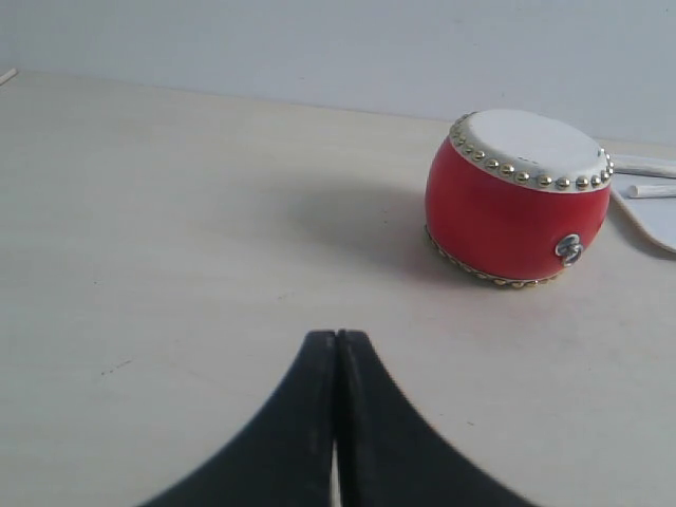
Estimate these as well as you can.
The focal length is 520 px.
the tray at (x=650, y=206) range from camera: 530 mm
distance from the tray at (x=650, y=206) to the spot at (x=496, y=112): 233 mm
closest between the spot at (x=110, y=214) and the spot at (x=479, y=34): The spot at (x=110, y=214)
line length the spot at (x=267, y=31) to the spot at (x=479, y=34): 240 mm
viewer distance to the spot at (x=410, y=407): 83 mm
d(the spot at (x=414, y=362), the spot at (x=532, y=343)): 90 mm
